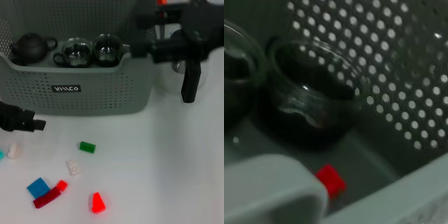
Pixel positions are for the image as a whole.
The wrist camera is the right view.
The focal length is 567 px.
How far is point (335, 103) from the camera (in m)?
0.38
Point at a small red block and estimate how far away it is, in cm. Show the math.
Pixel: (332, 179)
Edge pixels: (323, 166), (339, 194)
Size in pixels = √((339 − 323)² + (194 − 166)²) = 32 px
Physical size ≈ 2.2 cm
Distance = focal length × physical size ÷ size in pixels = 567 × 2.2 ÷ 32 = 39.0 cm
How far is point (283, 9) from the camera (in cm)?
43.5
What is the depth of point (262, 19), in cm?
44.1
